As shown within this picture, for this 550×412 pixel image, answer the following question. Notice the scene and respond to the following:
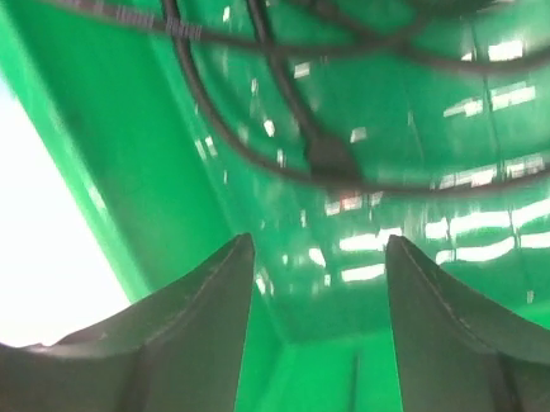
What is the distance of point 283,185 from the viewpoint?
0.20 meters

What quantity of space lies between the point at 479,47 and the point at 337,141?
0.194 ft

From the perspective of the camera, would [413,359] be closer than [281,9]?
Yes

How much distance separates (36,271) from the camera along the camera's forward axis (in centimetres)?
25.6

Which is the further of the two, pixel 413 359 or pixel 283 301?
pixel 283 301

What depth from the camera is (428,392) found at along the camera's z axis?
92 mm

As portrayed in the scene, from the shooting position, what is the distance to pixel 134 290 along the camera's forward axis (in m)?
0.16

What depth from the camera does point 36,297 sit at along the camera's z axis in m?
0.26

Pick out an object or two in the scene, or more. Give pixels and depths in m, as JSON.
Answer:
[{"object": "green tray", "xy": [41, 74], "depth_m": 0.140}]

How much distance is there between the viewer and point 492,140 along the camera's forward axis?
0.17 meters

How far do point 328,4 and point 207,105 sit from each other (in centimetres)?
5.6

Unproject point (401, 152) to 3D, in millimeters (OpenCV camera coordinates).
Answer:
(48, -20, 184)

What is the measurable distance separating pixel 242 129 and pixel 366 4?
0.216 feet

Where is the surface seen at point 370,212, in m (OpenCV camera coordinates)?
(0.039, 0.003, 0.197)

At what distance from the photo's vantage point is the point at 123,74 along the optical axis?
0.17m

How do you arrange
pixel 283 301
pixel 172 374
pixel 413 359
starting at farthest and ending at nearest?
pixel 283 301
pixel 413 359
pixel 172 374

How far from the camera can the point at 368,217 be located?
198mm

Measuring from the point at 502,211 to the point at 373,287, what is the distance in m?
0.06
